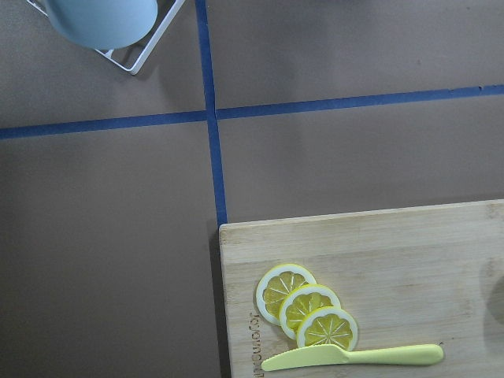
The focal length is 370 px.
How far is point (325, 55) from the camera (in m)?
0.352
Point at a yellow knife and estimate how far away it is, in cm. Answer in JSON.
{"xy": [327, 353], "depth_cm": 34.2}
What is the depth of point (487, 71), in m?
0.359
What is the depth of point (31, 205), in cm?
34.6
